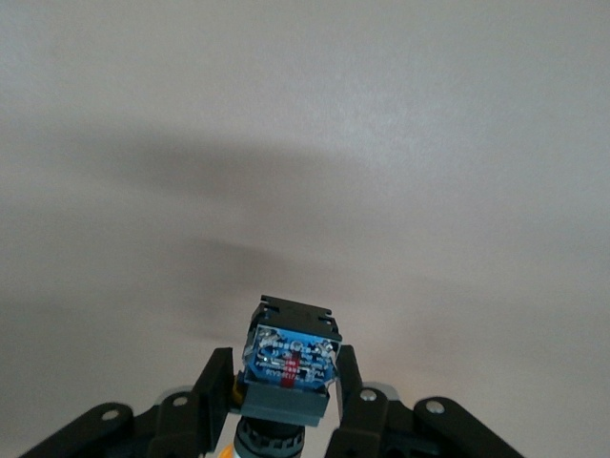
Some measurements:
### For this image, determine the depth of the point at (162,338). In cm, please.
29.4 cm

### Can you tell me whether the point at (534,240) or the point at (357,405) is closer to the camera?
the point at (357,405)

### Tell me if the point at (146,239) is nearer to the camera than 60 cm.
yes

### What depth would a depth sensor at the camera report for the point at (81,337) (cm)?
29.2 cm

